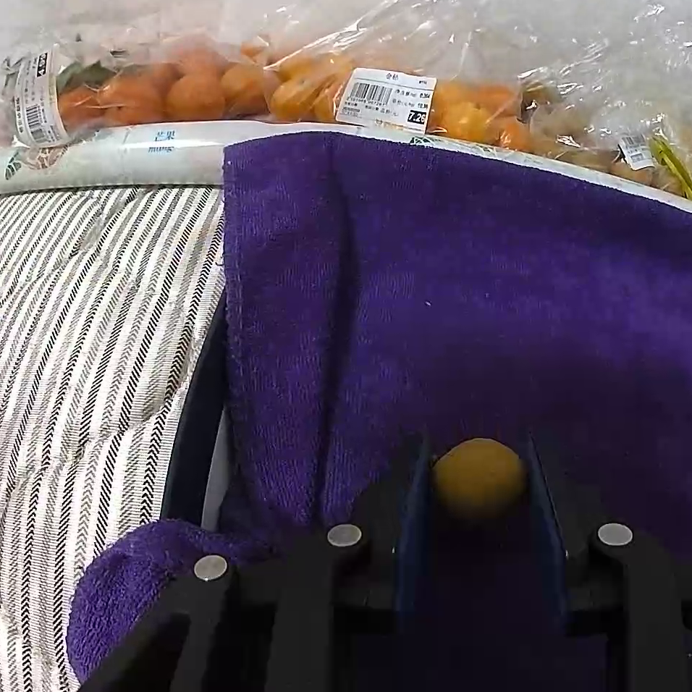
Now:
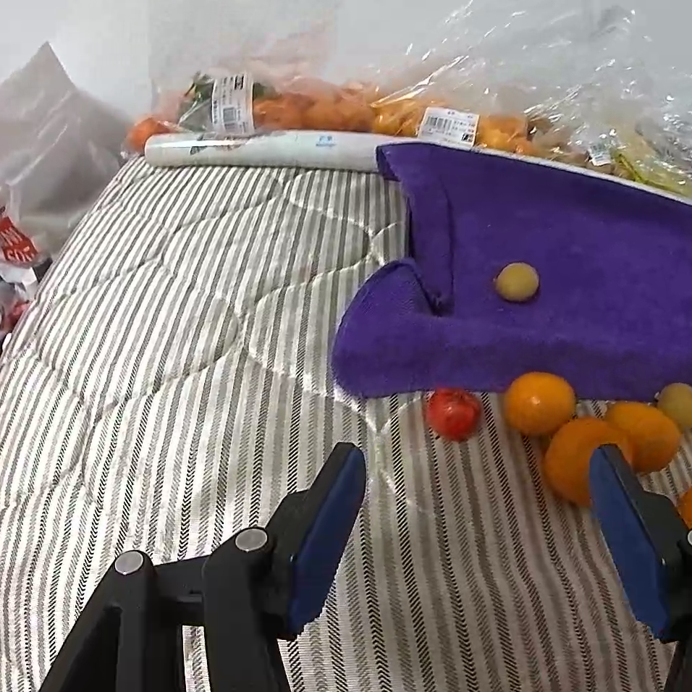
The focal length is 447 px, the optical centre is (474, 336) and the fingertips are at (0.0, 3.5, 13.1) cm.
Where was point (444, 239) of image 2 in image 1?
[317, 362]
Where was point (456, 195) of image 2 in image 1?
[370, 235]
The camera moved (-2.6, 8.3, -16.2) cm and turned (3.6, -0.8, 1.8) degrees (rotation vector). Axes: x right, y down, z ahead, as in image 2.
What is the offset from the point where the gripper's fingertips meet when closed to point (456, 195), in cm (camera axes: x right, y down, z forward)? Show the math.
Match in image 1: (370, 235)
Lens distortion: small
With the camera's turn undone = (370, 235) rotated by (-3.6, 0.8, -1.8) degrees = (375, 268)
Disparity in x = 375 - 456 = -81 px
Pixels from centre = 375 - 474 = -99 px
Depth = (focal length * move right - pixels from centre * move ahead) / disparity = (447 * (-2.6) - (-99) * (-16.2)) / (-81) = (-1162.2 - 1603.8) / (-81) = -2766 / (-81) = 34.1 cm
Right of the camera ~ -1.4 cm
Down from the camera ~ -11.2 cm
Offset = (right, down, depth) - fingertips = (-1.4, -11.2, 34.1) - (0.0, 3.5, 13.1) = (-1.4, -14.7, 21.0) cm
Between the fingers? no
